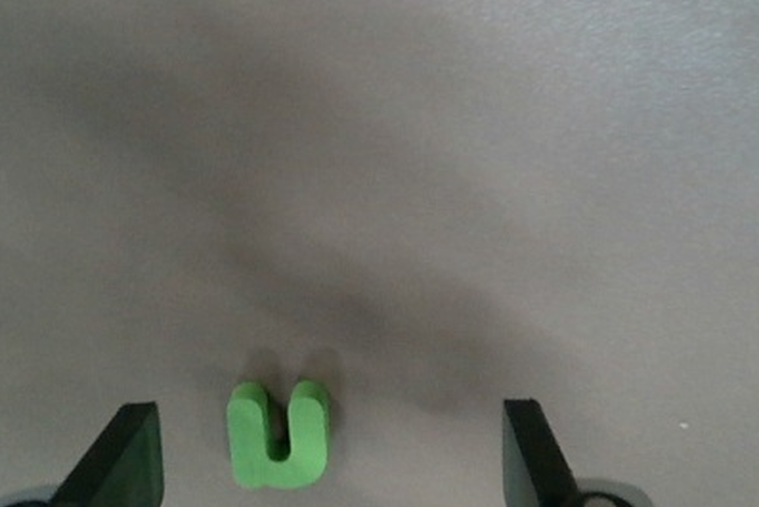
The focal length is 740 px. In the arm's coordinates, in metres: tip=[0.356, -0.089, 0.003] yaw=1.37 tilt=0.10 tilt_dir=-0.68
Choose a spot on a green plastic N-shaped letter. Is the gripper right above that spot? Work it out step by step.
Green plastic N-shaped letter: pixel (289, 462)
Spot straight below the gripper: (336, 399)
Gap right in the picture ≈ -0.011 m
Gap up in the picture ≈ -0.012 m
Picture right, in the arm's axes = (cos(yaw), sin(yaw)) = (cos(1.37), sin(1.37)) = (0.199, 0.980)
Picture up, in the arm's axes = (-sin(yaw), cos(yaw)) = (-0.980, 0.199)
Move = gap right × picture right + gap up × picture up = -0.011 × (0.199, 0.980) + (-0.012) × (-0.980, 0.199) = (0.010, -0.013) m
Goal = tip + move = (0.356, -0.089) + (0.010, -0.013) = (0.366, -0.102) m
Distance to move = √(0.010² + (-0.013)²) = 0.016 m
Lined up (within 0.02 m)? 0.016 < 0.02, so yes
